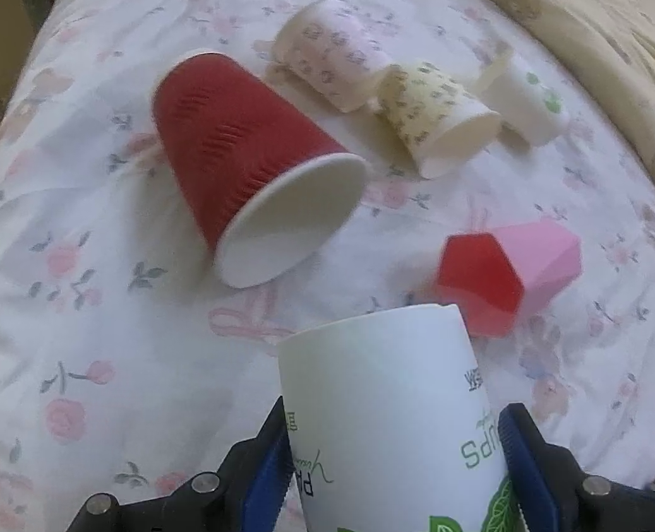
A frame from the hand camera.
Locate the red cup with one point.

(247, 164)

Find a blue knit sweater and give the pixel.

Blue knit sweater not visible

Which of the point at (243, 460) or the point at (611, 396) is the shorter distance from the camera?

The point at (243, 460)

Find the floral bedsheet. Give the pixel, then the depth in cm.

(83, 296), 17.6 centimetres

